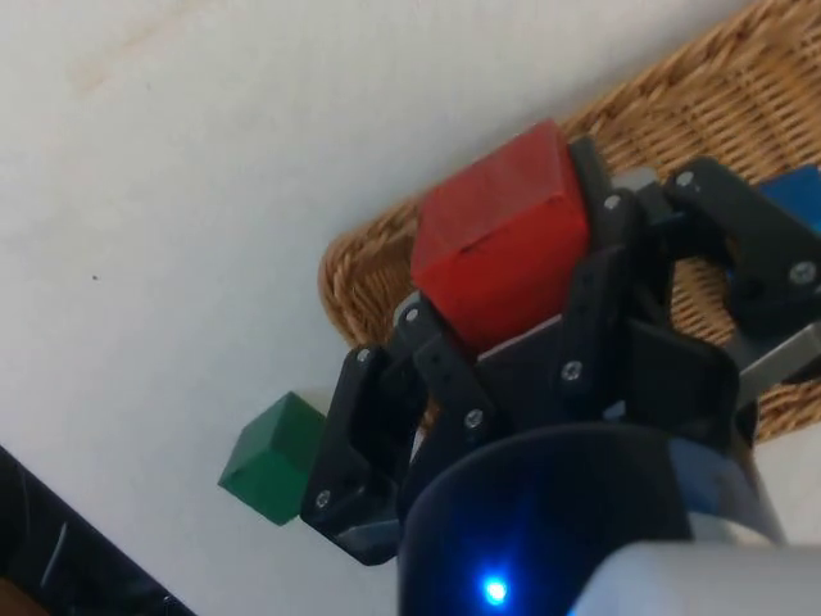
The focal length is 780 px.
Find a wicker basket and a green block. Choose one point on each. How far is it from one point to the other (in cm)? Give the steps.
Wicker basket: pixel (736, 96), depth ≈ 33.4 cm
Green block: pixel (266, 474), depth ≈ 44.8 cm
Difference across the image ≈ 28.7 cm
Depth difference = 44.8 − 33.4 = 11.4 cm
Distance = √(difference across the image² + depth difference²) = √(28.7² + 11.4²) = 30.9 cm
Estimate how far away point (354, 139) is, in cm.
37.9
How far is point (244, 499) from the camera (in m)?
0.463
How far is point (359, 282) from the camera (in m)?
0.364
